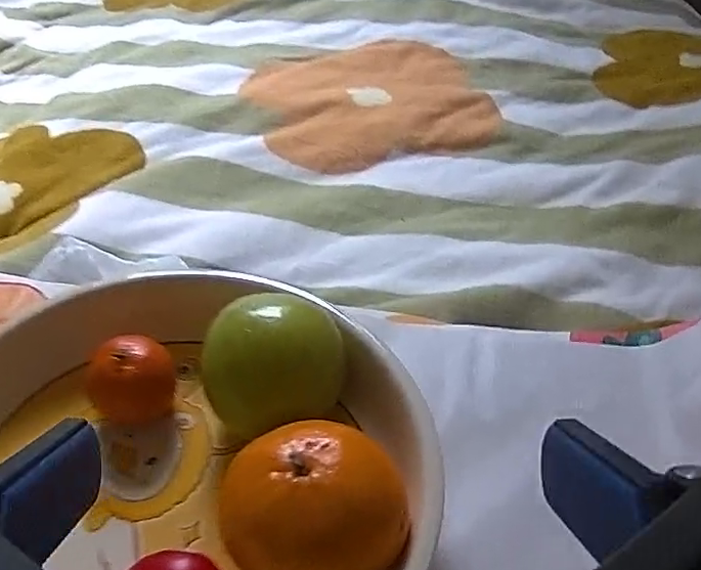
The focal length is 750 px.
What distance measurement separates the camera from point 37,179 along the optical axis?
2.378ft

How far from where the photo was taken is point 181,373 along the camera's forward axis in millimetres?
310

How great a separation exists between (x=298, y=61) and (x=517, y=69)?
0.259m

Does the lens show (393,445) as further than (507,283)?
No

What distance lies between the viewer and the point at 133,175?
2.337 ft

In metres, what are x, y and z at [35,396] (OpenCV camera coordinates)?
(-0.130, 0.047, 0.297)

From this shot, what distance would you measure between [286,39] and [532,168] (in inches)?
14.78

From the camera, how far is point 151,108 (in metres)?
0.801

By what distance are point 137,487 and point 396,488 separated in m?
0.104

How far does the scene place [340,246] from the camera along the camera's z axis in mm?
651

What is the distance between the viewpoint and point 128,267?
53.0cm

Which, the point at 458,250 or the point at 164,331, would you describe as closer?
the point at 164,331

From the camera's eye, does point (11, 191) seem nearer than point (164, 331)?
No

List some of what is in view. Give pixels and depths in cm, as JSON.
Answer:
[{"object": "small tangerine", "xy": [132, 378], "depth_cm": 27.6}, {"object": "striped flower quilt", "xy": [306, 112], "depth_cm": 79.2}, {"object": "cream bowl", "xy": [413, 408], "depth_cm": 26.3}, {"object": "green apple", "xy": [272, 364], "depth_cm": 26.3}, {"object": "cloth-covered table", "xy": [562, 367], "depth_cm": 31.8}]

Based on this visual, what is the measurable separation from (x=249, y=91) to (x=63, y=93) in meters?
0.232

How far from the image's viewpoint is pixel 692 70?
2.723ft

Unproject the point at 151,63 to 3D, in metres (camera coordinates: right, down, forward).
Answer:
(-0.242, -0.270, 0.885)

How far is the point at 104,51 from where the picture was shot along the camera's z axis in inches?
36.48
